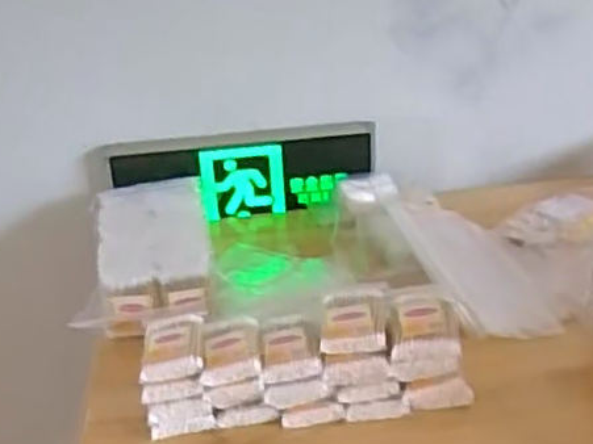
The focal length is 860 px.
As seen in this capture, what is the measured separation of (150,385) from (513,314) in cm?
36.8

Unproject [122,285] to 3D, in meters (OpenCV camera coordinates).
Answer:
(-0.176, 0.065, 0.870)

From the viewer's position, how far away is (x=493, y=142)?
1.113 m

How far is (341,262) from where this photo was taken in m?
0.956

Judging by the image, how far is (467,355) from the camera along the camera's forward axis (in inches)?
32.88

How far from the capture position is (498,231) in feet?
3.290

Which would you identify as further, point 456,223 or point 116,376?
point 456,223

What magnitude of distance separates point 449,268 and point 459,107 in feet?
0.905

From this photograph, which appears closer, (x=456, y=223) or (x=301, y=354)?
(x=301, y=354)

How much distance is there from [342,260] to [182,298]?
0.184 metres

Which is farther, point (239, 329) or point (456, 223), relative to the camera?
point (456, 223)

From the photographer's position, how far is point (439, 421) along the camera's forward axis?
0.768m

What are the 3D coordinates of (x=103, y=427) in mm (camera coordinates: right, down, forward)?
(-177, 188, 781)

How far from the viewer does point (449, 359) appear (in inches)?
29.46

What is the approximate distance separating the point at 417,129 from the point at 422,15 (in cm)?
14.8

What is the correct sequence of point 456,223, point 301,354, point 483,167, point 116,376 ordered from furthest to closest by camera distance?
1. point 483,167
2. point 456,223
3. point 116,376
4. point 301,354

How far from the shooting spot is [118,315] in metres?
0.868

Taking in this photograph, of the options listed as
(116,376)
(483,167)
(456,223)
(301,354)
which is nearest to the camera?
(301,354)

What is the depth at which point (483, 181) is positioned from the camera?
1130 millimetres

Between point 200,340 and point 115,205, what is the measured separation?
27.1 centimetres

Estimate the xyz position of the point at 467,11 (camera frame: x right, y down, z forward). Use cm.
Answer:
(20.6, -25.5, 105.4)

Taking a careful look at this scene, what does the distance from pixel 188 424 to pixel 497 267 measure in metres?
0.381

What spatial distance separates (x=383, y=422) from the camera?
30.53 inches
